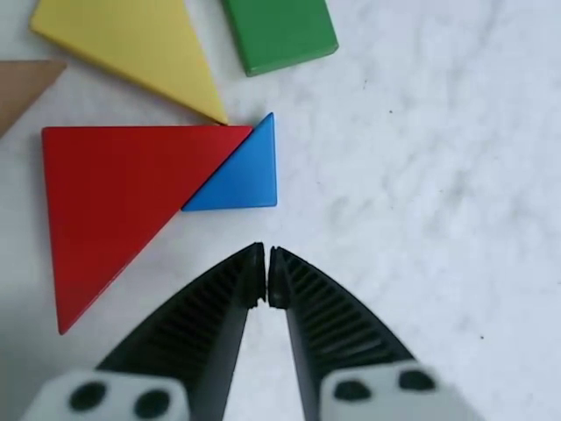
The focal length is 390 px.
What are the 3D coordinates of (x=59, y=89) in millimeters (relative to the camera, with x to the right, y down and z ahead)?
(-93, -49, 160)

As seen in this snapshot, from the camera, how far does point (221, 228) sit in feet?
0.59

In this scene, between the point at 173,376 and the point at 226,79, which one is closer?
the point at 173,376

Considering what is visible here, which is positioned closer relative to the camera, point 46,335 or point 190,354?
point 190,354

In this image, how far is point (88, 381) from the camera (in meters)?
0.08

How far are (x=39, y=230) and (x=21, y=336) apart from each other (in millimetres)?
45

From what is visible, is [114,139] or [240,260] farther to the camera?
[114,139]

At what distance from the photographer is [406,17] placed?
0.19m

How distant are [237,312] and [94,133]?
0.09 metres

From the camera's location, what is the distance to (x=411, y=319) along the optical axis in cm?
20.9

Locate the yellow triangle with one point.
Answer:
(139, 39)

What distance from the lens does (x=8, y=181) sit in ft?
0.52

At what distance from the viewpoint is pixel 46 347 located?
16.6cm

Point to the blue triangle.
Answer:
(241,174)

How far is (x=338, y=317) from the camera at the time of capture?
0.10 meters

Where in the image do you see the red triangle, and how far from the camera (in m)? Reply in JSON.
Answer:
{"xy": [106, 203], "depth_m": 0.154}

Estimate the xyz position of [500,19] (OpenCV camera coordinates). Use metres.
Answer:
(0.108, -0.099, 0.204)

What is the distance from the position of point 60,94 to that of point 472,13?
0.20 meters

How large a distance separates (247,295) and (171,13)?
112 millimetres

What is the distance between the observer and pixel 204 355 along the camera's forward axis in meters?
0.09
